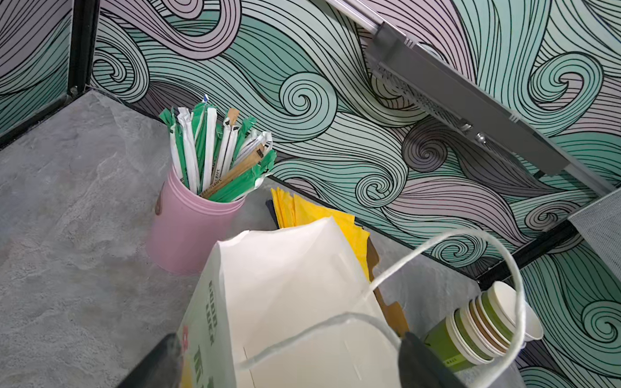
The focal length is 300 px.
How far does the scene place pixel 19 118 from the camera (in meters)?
0.489

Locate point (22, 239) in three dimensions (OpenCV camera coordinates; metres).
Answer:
(-0.365, 0.054, 0.357)

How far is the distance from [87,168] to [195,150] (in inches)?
8.89

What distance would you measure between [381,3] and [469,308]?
52.4 cm

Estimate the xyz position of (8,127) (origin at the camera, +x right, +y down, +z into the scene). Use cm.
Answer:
(-51.9, -10.7, 47.1)

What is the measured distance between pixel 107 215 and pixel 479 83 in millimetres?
724

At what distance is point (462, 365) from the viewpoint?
0.547 metres

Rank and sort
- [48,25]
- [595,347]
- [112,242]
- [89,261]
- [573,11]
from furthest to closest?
[595,347] → [573,11] → [48,25] → [112,242] → [89,261]

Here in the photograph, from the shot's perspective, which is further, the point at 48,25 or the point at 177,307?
the point at 48,25

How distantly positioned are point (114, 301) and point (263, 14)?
1.654ft

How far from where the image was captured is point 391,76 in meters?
0.461

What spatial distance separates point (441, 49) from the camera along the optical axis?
584 millimetres

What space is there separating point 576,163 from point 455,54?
15.16 inches

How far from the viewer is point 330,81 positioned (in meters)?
0.625

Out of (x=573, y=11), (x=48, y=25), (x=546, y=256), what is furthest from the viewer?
(x=546, y=256)

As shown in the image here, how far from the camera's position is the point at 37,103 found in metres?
0.517

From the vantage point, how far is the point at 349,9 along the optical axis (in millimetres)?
511

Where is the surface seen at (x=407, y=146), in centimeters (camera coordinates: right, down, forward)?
(22.9, -10.7, 72.4)

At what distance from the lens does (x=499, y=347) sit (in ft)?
1.636

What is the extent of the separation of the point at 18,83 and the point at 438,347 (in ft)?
2.743

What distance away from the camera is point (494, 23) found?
1.829ft

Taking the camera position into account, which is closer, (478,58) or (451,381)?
(451,381)

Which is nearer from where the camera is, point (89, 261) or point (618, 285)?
point (89, 261)
